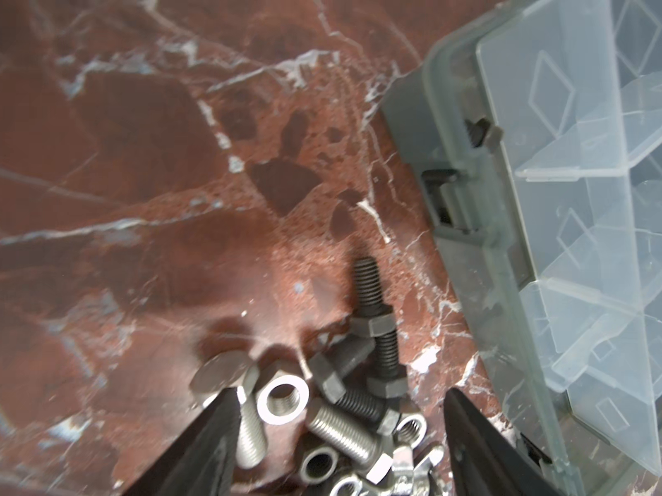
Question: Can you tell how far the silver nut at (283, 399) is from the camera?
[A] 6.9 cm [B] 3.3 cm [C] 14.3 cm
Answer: [C]

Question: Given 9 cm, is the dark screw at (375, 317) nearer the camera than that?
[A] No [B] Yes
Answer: [A]

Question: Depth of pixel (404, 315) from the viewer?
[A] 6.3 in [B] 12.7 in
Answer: [A]

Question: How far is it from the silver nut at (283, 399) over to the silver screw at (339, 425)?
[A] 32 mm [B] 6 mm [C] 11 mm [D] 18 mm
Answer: [A]

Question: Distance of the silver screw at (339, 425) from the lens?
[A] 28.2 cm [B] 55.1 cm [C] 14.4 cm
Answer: [C]

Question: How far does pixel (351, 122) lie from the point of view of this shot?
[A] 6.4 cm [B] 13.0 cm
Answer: [B]

